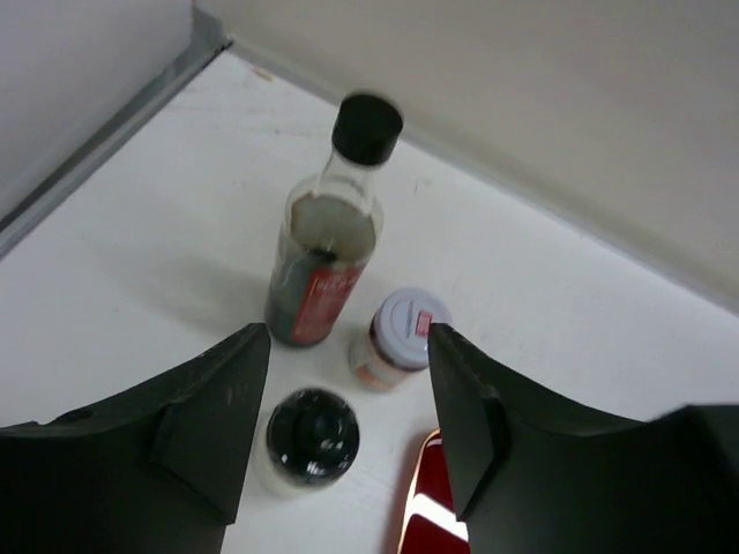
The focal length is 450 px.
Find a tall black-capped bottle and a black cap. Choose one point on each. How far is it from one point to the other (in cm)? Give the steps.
Tall black-capped bottle: pixel (331, 225), depth: about 26.0 cm
Black cap: pixel (367, 127), depth: about 20.6 cm
Gap across the image: about 4.3 cm
Depth gap = 26.0 - 20.6 = 5.4 cm
Straight-line distance = sqrt(gap across the image^2 + depth gap^2) = sqrt(4.3^2 + 5.4^2) = 6.9 cm
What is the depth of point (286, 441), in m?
0.254
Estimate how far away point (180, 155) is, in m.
0.471
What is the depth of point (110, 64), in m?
0.487
